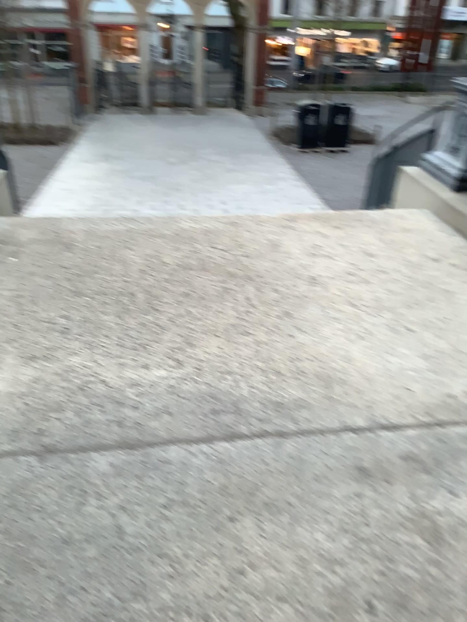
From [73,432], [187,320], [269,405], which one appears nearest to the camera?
[73,432]

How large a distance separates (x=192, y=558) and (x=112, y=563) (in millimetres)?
235

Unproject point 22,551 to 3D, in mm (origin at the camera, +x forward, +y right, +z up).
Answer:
(1537, -629, -739)

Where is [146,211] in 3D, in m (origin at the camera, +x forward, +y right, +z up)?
(4.00, -0.67, 0.72)

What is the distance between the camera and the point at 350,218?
3984mm

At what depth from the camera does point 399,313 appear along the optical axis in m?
2.76

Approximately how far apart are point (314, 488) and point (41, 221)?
2915mm

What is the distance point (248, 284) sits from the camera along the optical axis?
3039 mm

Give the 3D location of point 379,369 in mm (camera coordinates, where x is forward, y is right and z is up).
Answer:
(2334, 666, -295)

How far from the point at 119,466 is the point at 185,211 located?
8.42ft

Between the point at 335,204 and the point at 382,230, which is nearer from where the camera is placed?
the point at 382,230

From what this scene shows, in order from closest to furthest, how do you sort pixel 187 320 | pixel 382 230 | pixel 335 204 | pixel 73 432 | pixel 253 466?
1. pixel 253 466
2. pixel 73 432
3. pixel 187 320
4. pixel 382 230
5. pixel 335 204

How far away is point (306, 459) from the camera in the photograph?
73.6 inches

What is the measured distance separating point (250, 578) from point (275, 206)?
308cm

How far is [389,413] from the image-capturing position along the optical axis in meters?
2.09

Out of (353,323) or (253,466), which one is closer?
(253,466)

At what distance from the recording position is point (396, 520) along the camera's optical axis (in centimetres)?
166

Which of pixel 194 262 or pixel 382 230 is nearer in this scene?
pixel 194 262

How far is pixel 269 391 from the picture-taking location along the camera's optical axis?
219 cm

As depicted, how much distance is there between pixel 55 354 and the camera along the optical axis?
93.7 inches

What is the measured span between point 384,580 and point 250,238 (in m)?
2.53

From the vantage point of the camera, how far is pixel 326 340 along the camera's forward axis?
2.54 meters

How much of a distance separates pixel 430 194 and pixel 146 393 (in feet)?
10.7
